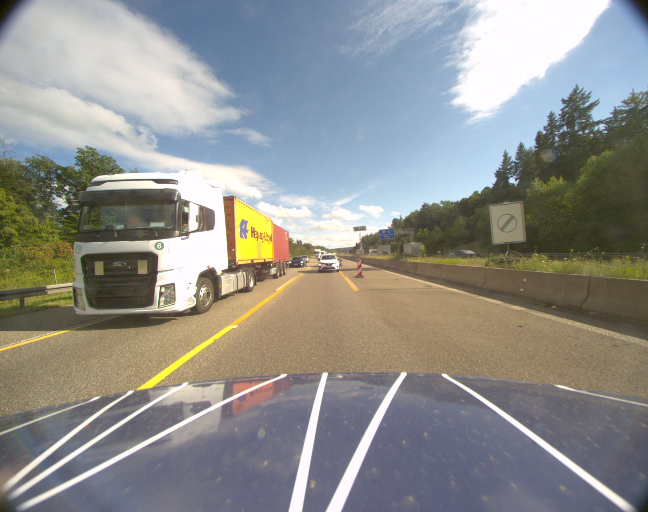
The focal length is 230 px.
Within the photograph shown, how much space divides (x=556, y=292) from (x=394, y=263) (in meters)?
15.5

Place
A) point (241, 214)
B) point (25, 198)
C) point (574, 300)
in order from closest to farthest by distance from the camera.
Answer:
point (574, 300) → point (241, 214) → point (25, 198)

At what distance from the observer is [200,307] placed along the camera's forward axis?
20.9ft

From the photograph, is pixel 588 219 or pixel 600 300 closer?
pixel 600 300

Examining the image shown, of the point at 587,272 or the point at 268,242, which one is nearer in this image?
the point at 587,272

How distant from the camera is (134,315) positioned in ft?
16.8

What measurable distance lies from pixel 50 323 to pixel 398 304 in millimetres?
10008

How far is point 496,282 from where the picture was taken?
8.99m

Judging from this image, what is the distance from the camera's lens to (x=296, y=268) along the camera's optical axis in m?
27.7

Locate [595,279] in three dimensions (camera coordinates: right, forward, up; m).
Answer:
(6.43, 5.48, -0.55)

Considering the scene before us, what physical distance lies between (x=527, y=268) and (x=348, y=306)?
5.97m

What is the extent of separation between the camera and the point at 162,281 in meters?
5.21

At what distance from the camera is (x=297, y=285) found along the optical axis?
1296 cm

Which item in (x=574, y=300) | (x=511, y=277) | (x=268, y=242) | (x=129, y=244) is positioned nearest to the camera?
(x=129, y=244)

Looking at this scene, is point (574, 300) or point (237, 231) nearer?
point (574, 300)

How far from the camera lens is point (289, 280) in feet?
49.9

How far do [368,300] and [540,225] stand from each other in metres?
34.6

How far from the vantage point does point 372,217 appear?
1477 centimetres

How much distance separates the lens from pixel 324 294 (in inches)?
374

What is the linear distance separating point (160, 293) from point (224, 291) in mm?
2448

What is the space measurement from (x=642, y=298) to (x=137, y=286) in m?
10.4

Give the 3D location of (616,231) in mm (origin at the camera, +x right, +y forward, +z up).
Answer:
(27605, 21784, 2293)

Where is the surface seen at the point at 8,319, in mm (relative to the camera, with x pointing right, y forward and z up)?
(-9276, 6868, -1871)
